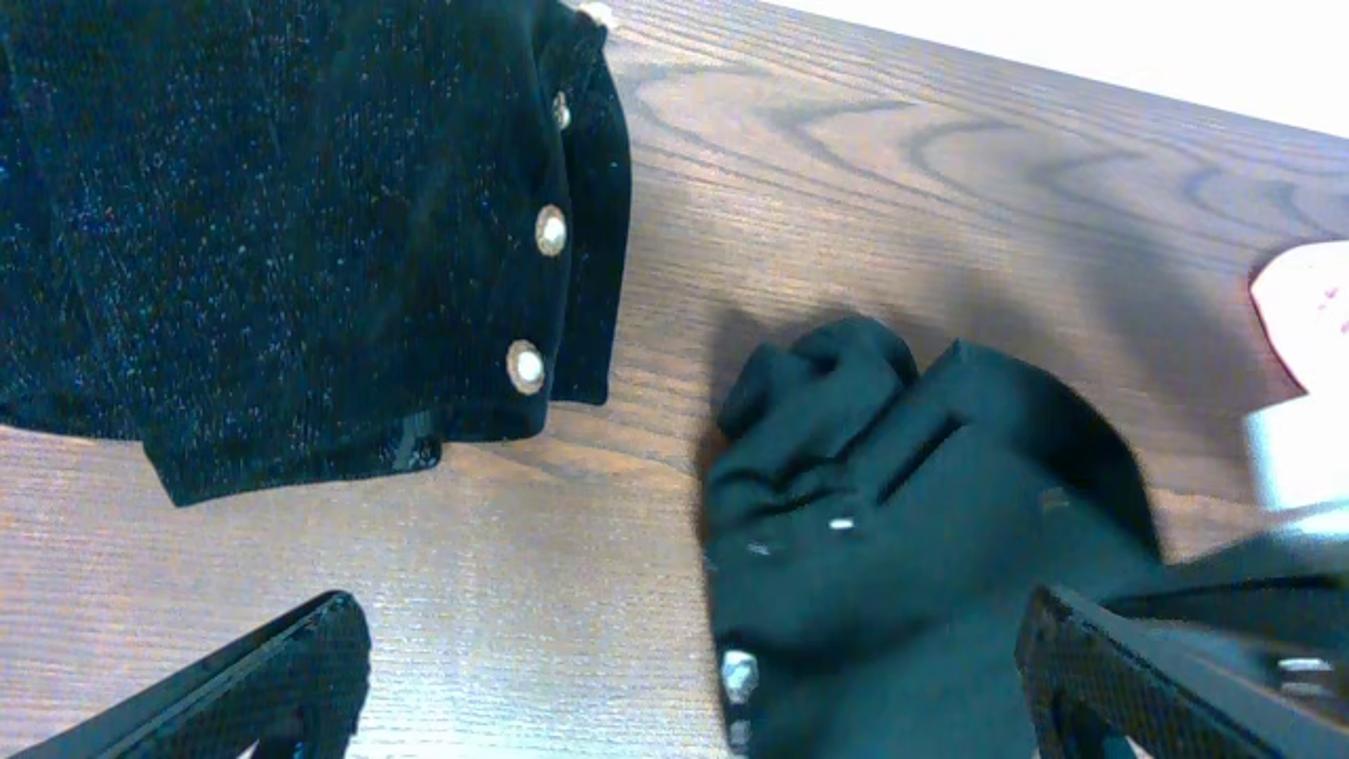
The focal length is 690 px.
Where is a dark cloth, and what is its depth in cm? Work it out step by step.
Position in the image: (920, 494)
Edge pixels: (709, 538), (1156, 538)
Size in the image = 1156 - 709 = 447 px
Physical size ≈ 19.5 cm
Distance from the camera = focal length * physical size / size in the image = 690 * 19.5 / 447 = 30.1 cm
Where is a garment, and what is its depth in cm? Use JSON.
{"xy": [317, 178], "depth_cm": 31.2}
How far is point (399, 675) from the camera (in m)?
0.309
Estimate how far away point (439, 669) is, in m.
0.314
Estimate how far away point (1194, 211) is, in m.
0.524
